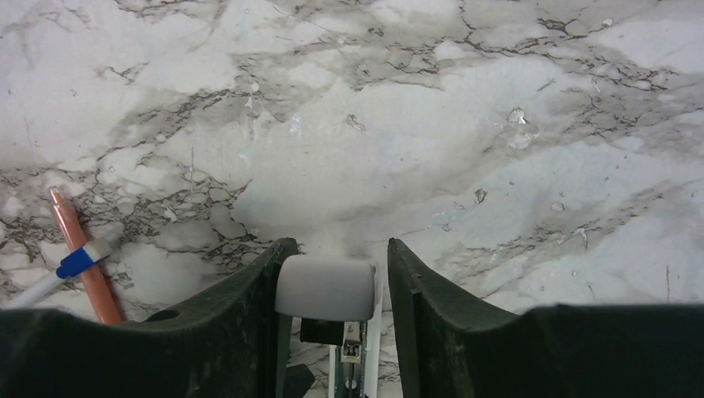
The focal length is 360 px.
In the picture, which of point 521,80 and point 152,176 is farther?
point 152,176

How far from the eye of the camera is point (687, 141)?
18.0 centimetres

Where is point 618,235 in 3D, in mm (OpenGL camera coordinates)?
(142, -19, -192)

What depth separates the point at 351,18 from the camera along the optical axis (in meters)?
0.19

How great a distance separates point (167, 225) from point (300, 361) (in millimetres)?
120

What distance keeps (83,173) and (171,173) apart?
61mm

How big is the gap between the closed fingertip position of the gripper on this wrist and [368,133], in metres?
0.08

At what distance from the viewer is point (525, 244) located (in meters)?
0.20

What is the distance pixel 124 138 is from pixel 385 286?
0.596 feet

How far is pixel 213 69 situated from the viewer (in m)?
0.20

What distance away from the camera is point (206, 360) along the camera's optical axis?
61 mm

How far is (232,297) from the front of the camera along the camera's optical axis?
0.09m

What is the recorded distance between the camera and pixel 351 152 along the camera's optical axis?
20.2 cm

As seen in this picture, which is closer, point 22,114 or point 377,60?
point 377,60

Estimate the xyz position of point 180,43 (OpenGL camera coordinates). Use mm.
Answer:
(-99, 90, -203)

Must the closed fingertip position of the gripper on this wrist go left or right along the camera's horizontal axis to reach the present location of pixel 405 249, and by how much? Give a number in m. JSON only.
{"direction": "right", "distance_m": 0.024}

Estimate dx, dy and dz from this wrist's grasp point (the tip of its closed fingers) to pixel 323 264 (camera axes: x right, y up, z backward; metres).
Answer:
(-0.004, -0.001, 0.037)

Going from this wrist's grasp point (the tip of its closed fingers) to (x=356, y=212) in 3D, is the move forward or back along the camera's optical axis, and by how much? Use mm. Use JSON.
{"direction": "forward", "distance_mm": 58}

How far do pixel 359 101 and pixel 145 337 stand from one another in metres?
0.17

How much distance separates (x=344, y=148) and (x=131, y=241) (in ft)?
0.49

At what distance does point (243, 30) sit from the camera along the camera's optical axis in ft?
0.65

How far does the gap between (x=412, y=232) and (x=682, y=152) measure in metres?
0.14

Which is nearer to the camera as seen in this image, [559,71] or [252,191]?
[559,71]

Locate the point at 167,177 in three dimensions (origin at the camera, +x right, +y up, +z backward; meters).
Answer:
(-0.114, 0.015, -0.218)

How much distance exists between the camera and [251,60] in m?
0.20
